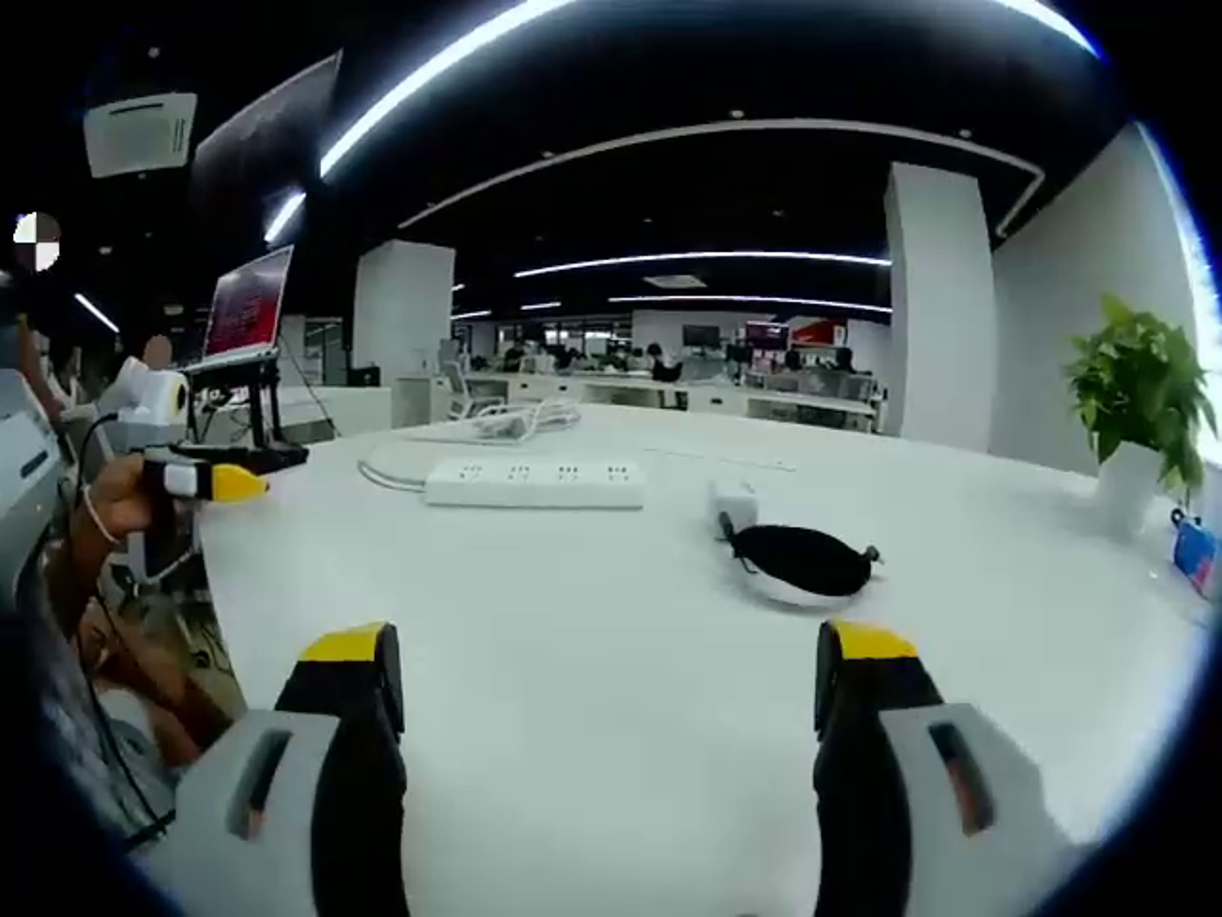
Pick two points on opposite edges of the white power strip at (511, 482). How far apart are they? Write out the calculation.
True span ≈ 19.8 cm
Edges: (426, 482), (644, 482)
Span in pixels = 644 - 426 = 218 px
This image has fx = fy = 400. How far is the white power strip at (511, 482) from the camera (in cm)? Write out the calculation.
Distance from the camera = focal length × true span / span in pixels = 400 × 19.8 / 218 = 36.3 cm
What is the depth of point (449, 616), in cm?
18.9
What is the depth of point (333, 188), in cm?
265.4
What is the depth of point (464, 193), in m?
3.259
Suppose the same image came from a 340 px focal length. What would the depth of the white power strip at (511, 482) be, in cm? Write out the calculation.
Distance from the camera = focal length × true span / span in pixels = 340 × 19.8 / 218 = 30.9 cm
